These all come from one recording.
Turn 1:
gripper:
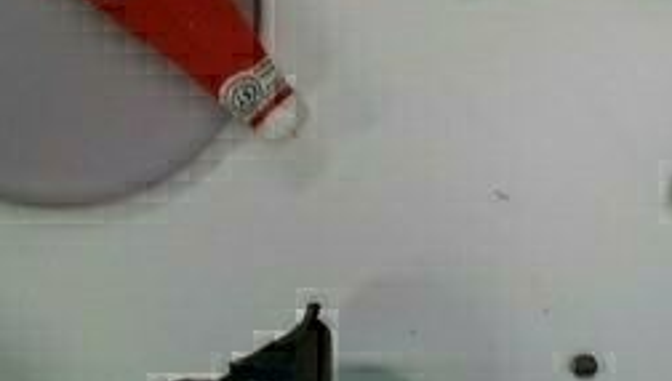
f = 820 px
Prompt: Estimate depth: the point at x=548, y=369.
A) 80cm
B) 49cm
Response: B) 49cm

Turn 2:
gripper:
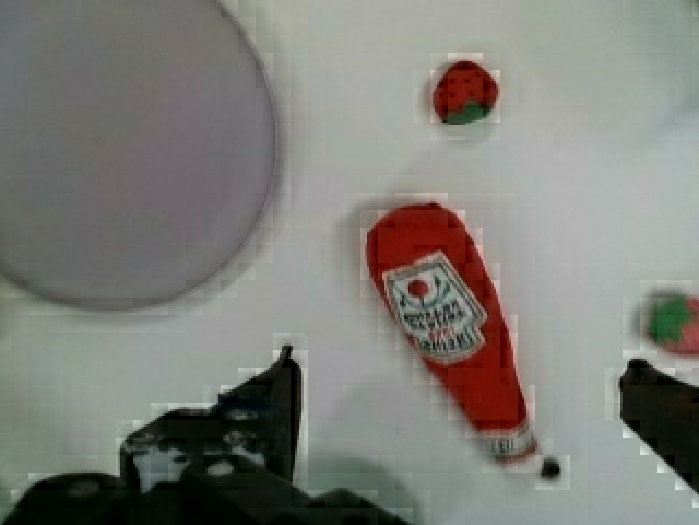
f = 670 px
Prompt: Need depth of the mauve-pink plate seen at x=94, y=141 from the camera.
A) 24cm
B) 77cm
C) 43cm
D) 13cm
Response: C) 43cm

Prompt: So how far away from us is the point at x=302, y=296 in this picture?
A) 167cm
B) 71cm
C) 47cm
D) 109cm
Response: C) 47cm

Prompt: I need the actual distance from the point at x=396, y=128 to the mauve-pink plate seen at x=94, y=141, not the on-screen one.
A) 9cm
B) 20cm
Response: B) 20cm

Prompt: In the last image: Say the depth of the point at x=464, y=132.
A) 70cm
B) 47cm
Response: B) 47cm

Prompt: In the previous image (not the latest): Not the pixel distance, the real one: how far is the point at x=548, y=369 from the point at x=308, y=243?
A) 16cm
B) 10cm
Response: A) 16cm

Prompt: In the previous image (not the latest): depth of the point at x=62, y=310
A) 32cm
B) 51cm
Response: B) 51cm

